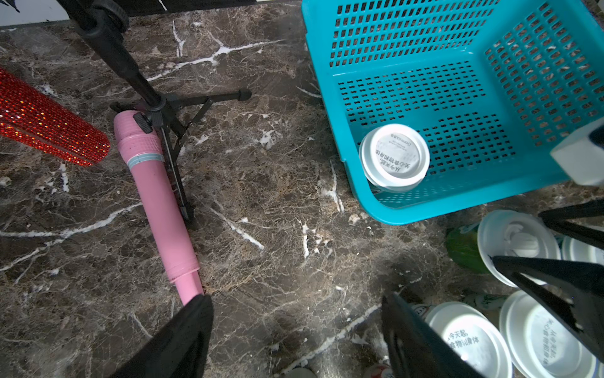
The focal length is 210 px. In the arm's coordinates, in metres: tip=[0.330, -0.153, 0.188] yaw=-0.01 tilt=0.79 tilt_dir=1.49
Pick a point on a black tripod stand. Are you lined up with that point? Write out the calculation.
Black tripod stand: pixel (169, 111)
Spot straight below the gripper: (287, 275)
Offset right in the image ≈ -0.131 m
Offset up in the image ≈ 0.161 m
Image right, in the arm's axes = (cos(yaw), sin(yaw)) = (cos(-0.01), sin(-0.01)) = (1.000, -0.010)
Image up, in the arm's axes = (-sin(yaw), cos(yaw)) = (0.010, 1.000)
Move = offset right × image right + offset up × image up = -0.131 × (1.000, -0.010) + 0.161 × (0.010, 1.000) = (-0.129, 0.162) m
New position = tip + move = (0.330, -0.153) + (-0.129, 0.162) = (0.201, 0.009) m
Distance to move = √((-0.129)² + 0.162²) = 0.207 m
Lined up (within 0.02 m)? 0.207 ≥ 0.02, so no
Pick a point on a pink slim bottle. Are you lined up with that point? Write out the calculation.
Pink slim bottle: pixel (157, 202)
Spot straight below the gripper: (287, 275)
Offset right in the image ≈ -0.149 m
Offset up in the image ≈ 0.076 m
Image right, in the arm's axes = (cos(yaw), sin(yaw)) = (cos(-0.01), sin(-0.01)) = (1.000, -0.010)
Image up, in the arm's axes = (-sin(yaw), cos(yaw)) = (0.010, 1.000)
Move = offset right × image right + offset up × image up = -0.149 × (1.000, -0.010) + 0.076 × (0.010, 1.000) = (-0.148, 0.077) m
New position = tip + move = (0.330, -0.153) + (-0.148, 0.077) = (0.182, -0.076) m
Distance to move = √((-0.148)² + 0.077²) = 0.167 m
Lined up (within 0.02 m)? 0.167 ≥ 0.02, so no
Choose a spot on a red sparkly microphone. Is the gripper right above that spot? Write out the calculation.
Red sparkly microphone: pixel (48, 124)
Spot straight below the gripper: (287, 275)
Offset right in the image ≈ -0.194 m
Offset up in the image ≈ 0.114 m
Image right, in the arm's axes = (cos(yaw), sin(yaw)) = (cos(-0.01), sin(-0.01)) = (1.000, -0.010)
Image up, in the arm's axes = (-sin(yaw), cos(yaw)) = (0.010, 1.000)
Move = offset right × image right + offset up × image up = -0.194 × (1.000, -0.010) + 0.114 × (0.010, 1.000) = (-0.193, 0.116) m
New position = tip + move = (0.330, -0.153) + (-0.193, 0.116) = (0.137, -0.037) m
Distance to move = √((-0.193)² + 0.116²) = 0.225 m
Lined up (within 0.02 m)? 0.225 ≥ 0.02, so no
